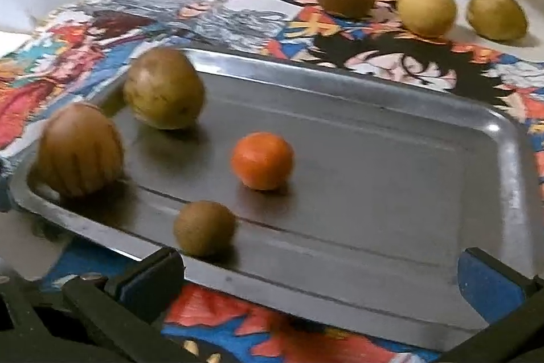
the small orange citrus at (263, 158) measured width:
3.4 cm.
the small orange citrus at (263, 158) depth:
22.3 cm.
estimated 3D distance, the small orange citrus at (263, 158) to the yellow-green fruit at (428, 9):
25.2 cm.
